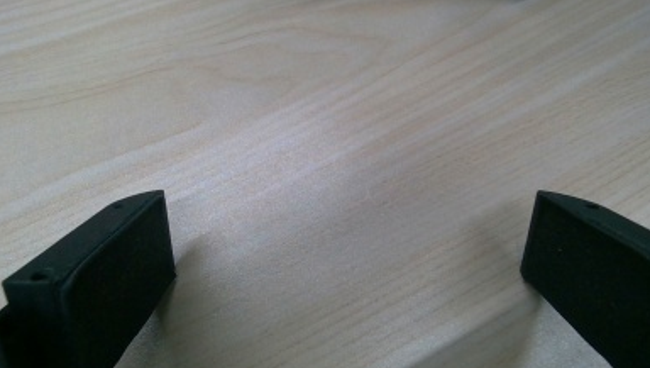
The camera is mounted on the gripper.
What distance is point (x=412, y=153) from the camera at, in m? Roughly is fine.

about 0.16 metres

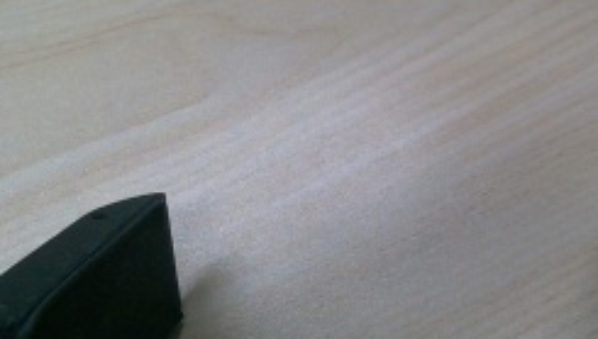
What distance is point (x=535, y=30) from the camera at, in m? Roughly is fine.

about 0.17 metres

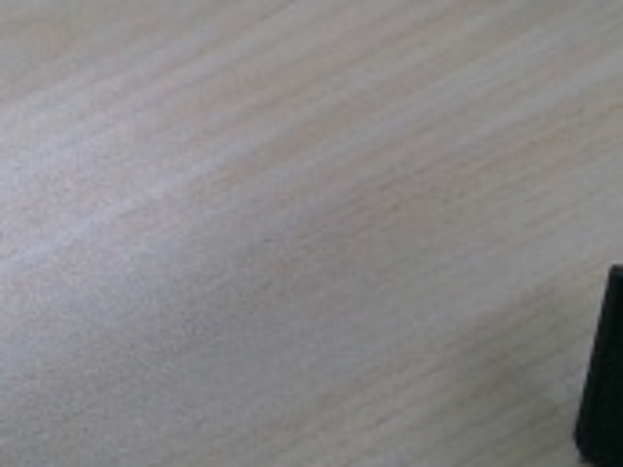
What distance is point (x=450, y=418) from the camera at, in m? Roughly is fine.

about 0.15 metres

